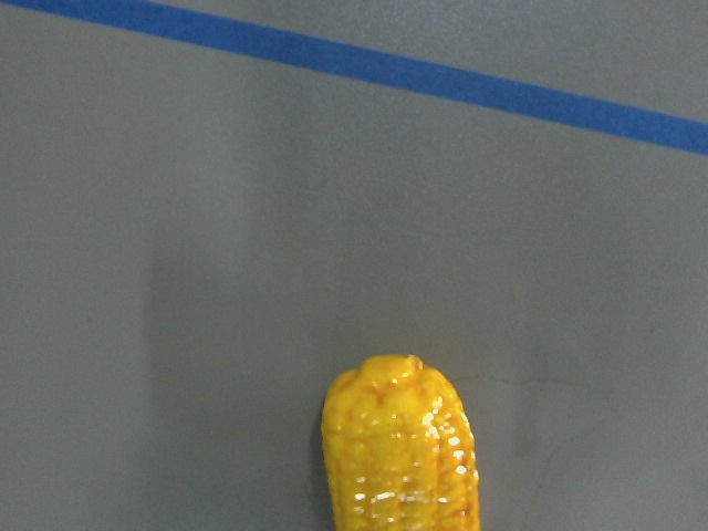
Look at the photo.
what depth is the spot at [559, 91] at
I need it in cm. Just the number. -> 16.7
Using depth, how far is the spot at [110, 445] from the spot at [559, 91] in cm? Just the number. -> 19.4
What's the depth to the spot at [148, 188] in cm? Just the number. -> 16.9
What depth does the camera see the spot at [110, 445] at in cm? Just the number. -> 17.8
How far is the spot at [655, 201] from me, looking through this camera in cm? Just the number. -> 17.1
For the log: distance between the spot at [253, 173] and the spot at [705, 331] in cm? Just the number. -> 16.3
